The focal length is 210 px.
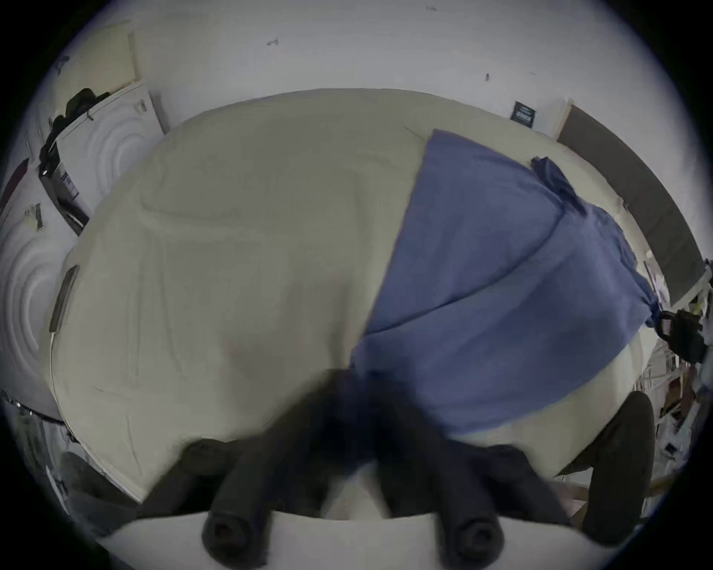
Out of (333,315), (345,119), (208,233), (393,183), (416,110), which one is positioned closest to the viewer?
(333,315)

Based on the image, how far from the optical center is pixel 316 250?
0.538ft

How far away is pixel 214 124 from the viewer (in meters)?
0.401

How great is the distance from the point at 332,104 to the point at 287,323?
56.9 cm

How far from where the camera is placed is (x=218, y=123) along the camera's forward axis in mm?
394

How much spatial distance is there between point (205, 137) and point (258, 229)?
1.449ft

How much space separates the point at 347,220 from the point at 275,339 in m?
0.115

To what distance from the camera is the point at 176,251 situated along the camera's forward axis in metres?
0.161

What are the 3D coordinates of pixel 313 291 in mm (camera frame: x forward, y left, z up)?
(148, 31, -4)

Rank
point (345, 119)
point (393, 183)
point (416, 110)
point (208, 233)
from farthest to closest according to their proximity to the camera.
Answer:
point (416, 110) > point (345, 119) > point (393, 183) > point (208, 233)

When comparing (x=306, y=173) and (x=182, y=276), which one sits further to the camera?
(x=306, y=173)

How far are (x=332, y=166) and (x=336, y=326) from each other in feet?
0.622

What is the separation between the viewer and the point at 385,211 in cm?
19.0

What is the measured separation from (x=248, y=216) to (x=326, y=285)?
11.2cm

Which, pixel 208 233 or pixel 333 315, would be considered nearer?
pixel 333 315

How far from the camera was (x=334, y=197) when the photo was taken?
7.69 inches

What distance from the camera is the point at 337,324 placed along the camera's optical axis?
14.1 centimetres

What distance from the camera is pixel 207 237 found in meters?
0.169

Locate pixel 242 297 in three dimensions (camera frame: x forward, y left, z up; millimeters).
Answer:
(142, 86, -9)

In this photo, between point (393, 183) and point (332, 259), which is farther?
point (393, 183)

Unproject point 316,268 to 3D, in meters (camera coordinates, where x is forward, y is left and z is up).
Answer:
(0.156, 0.031, 0.013)

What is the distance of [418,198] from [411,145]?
13.6 cm

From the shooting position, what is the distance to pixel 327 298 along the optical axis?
0.147 m
